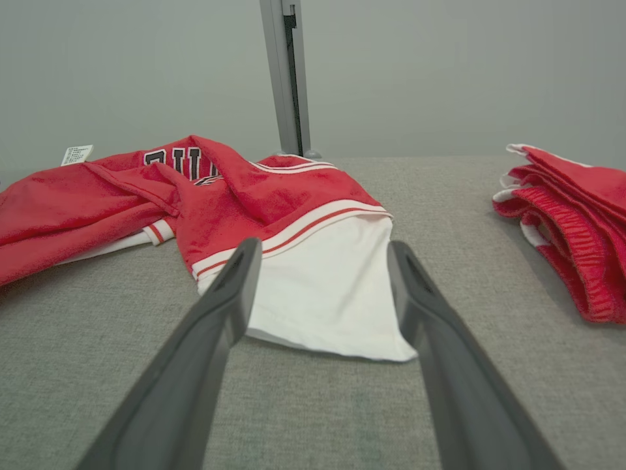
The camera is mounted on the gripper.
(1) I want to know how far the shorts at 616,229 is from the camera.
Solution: It's 16.6cm away.
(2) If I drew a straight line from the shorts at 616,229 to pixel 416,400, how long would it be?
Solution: roughly 14.6cm
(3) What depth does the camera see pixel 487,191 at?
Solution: It's roughly 29.6cm from the lens.
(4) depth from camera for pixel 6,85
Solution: Pixel 6,85 sits about 67.4cm away.
